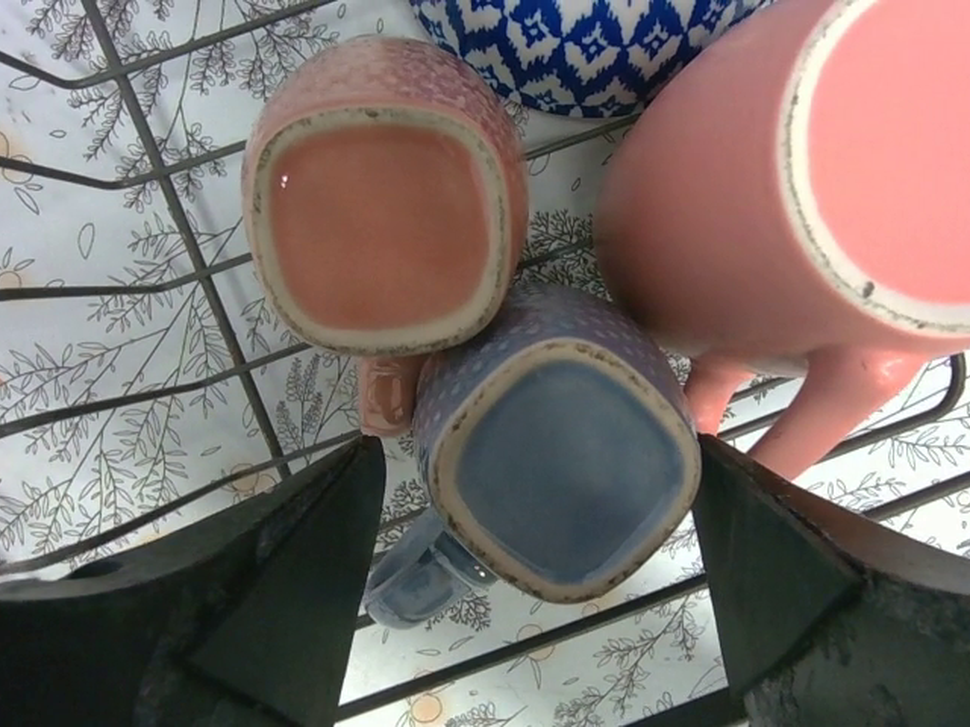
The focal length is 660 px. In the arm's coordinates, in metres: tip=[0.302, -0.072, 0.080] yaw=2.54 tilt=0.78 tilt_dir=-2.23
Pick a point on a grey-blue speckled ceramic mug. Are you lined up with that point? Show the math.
Grey-blue speckled ceramic mug: at (558, 456)
Going straight down, the gripper lands at: (534, 451)
Offset right in the image ≈ 0.003 m
Offset up in the image ≈ 0.007 m
Image right, in the arm's axes = (cos(yaw), sin(yaw)) = (cos(2.54), sin(2.54)) = (-0.824, 0.566)
Image up, in the arm's axes = (-sin(yaw), cos(yaw)) = (-0.566, -0.824)
Move = offset right × image right + offset up × image up = 0.003 × (-0.824, 0.566) + 0.007 × (-0.566, -0.824) = (-0.006, -0.004) m
Goal = tip + move = (0.302, -0.072) + (-0.006, -0.004) = (0.296, -0.076) m
Length of the move = √((-0.006)² + (-0.004)²) = 0.007 m
Lined up (within 0.02 m)? 0.007 < 0.02, so yes
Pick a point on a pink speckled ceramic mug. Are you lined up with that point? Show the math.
Pink speckled ceramic mug: at (388, 212)
Going straight down, the gripper lands at: (534, 451)
Offset right in the image ≈ -0.026 m
Offset up in the image ≈ 0.048 m
Image right, in the arm's axes = (cos(yaw), sin(yaw)) = (cos(2.54), sin(2.54)) = (-0.824, 0.566)
Image up, in the arm's axes = (-sin(yaw), cos(yaw)) = (-0.566, -0.824)
Move = offset right × image right + offset up × image up = -0.026 × (-0.824, 0.566) + 0.048 × (-0.566, -0.824) = (-0.006, -0.054) m
Goal = tip + move = (0.302, -0.072) + (-0.006, -0.054) = (0.296, -0.126) m
Length of the move = √((-0.006)² + (-0.054)²) = 0.054 m
Lined up (within 0.02 m)? 0.054 ≥ 0.02, so no
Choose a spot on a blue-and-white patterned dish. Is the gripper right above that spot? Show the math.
Blue-and-white patterned dish: at (588, 46)
Going straight down, the gripper lands at: (534, 451)
Offset right in the image ≈ 0.014 m
Offset up in the image ≈ 0.097 m
Image right, in the arm's axes = (cos(yaw), sin(yaw)) = (cos(2.54), sin(2.54)) = (-0.824, 0.566)
Image up, in the arm's axes = (-sin(yaw), cos(yaw)) = (-0.566, -0.824)
Move = offset right × image right + offset up × image up = 0.014 × (-0.824, 0.566) + 0.097 × (-0.566, -0.824) = (-0.066, -0.072) m
Goal = tip + move = (0.302, -0.072) + (-0.066, -0.072) = (0.236, -0.144) m
Length of the move = √((-0.066)² + (-0.072)²) = 0.098 m
Lined up (within 0.02 m)? 0.098 ≥ 0.02, so no
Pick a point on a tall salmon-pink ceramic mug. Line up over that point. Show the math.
Tall salmon-pink ceramic mug: at (920, 168)
Going straight down, the gripper lands at: (534, 451)
Offset right in the image ≈ 0.054 m
Offset up in the image ≈ 0.053 m
Image right, in the arm's axes = (cos(yaw), sin(yaw)) = (cos(2.54), sin(2.54)) = (-0.824, 0.566)
Image up, in the arm's axes = (-sin(yaw), cos(yaw)) = (-0.566, -0.824)
Move = offset right × image right + offset up × image up = 0.054 × (-0.824, 0.566) + 0.053 × (-0.566, -0.824) = (-0.074, -0.013) m
Goal = tip + move = (0.302, -0.072) + (-0.074, -0.013) = (0.228, -0.085) m
Length of the move = √((-0.074)² + (-0.013)²) = 0.075 m
Lined up to begin with (within 0.02 m)? 0.075 ≥ 0.02, so no
